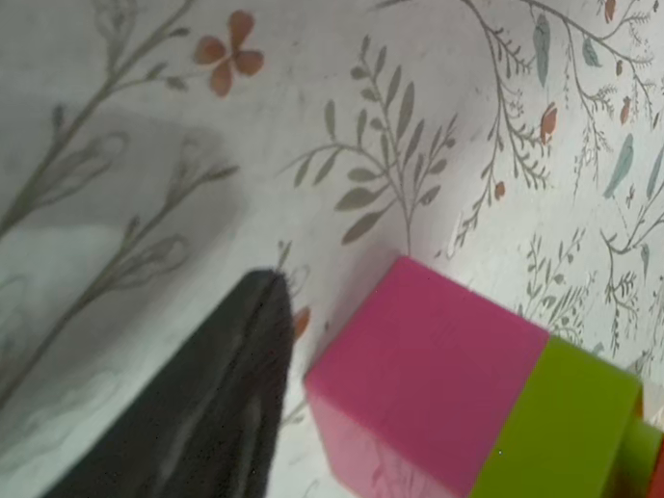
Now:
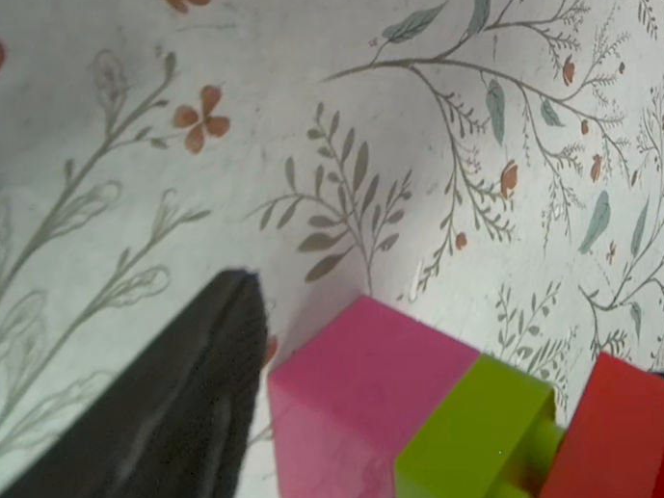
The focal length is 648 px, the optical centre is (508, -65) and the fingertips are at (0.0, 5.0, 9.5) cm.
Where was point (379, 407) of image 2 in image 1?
[437, 401]
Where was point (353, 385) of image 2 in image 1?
[405, 373]
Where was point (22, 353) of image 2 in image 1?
out of view
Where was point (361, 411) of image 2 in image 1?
[418, 408]
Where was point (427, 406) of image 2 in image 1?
[500, 402]
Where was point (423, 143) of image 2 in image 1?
[470, 84]
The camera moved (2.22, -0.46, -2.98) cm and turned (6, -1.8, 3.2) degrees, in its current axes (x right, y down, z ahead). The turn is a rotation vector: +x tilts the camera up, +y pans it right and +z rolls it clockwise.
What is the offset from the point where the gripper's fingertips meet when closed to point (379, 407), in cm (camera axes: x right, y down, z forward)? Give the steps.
In image 1: (437, 401)
Lens distortion: small
With the camera's turn undone = (437, 401) rotated by (-6, 1.8, -3.2) degrees = (483, 514)
Disparity in y = 514 − 407 = 107 px
Pixels from centre = 514 − (-65) = 579 px
Depth = (focal length × move down − pixels from centre × move ahead) / disparity = (648 × (-0.46) − 579 × (-2.98)) / 107 = (-298.08 − (-1725.42)) / 107 = 1427.34 / 107 = 13.3 cm
Right of the camera ≈ -2.6 cm
Down from the camera ≈ 9.1 cm
Offset = (right, down, depth) − fingertips = (-2.6, 9.1, 13.3) − (0.0, 5.0, 9.5) = (-2.6, 4.1, 3.8) cm
Between the fingers? no
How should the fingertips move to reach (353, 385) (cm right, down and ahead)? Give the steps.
In image 1: (405, 373)
Lens distortion: small
With the camera's turn undone = (405, 373) rotated by (-6, 1.8, -3.2) degrees = (447, 483)
Disparity in y = 483 − 385 = 98 px
Pixels from centre = 483 − (-65) = 548 px
Depth = (focal length × move down − pixels from centre × move ahead) / disparity = (648 × (-0.46) − 548 × (-2.98)) / 98 = (-298.08 − (-1633.04)) / 98 = 1334.96 / 98 = 13.6 cm
Right of the camera ≈ -3.2 cm
Down from the camera ≈ 8.9 cm
Offset = (right, down, depth) − fingertips = (-3.2, 8.9, 13.6) − (0.0, 5.0, 9.5) = (-3.2, 3.9, 4.1) cm
Between the fingers? no
